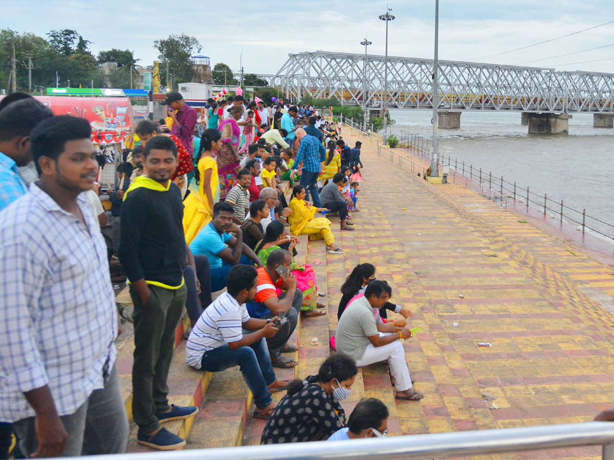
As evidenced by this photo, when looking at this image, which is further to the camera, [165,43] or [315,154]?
[165,43]

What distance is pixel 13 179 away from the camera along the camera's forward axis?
7.24 feet

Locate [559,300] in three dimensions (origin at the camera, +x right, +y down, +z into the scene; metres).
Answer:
(3.93, 1.10, 8.77)

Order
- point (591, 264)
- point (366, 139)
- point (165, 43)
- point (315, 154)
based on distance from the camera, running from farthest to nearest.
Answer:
1. point (165, 43)
2. point (366, 139)
3. point (591, 264)
4. point (315, 154)

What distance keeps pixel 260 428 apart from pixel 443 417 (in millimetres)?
1898

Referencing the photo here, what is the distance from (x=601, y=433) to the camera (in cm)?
138

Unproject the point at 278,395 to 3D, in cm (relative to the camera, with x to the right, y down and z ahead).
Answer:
(-21, 126, 426)

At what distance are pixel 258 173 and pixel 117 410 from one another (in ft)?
18.0

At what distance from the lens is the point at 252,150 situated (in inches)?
325

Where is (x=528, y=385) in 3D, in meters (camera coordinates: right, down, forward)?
(2.35, 1.66, 5.99)

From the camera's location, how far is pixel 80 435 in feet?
6.51

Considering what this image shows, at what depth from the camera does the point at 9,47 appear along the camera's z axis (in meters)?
52.7

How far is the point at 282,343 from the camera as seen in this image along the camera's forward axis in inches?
185

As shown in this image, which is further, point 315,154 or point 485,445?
point 315,154

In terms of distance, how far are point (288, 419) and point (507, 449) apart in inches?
80.5

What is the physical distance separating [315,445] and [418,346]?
5450 millimetres

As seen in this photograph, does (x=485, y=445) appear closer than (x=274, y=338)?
Yes

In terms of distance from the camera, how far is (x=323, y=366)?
3.55 m

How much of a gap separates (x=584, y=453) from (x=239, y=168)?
5.22 metres

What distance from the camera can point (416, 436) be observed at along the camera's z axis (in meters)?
1.35

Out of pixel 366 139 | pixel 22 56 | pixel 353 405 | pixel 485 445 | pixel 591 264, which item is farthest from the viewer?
pixel 22 56

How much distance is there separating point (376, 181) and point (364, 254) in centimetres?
1087

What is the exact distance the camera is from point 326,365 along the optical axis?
3537mm
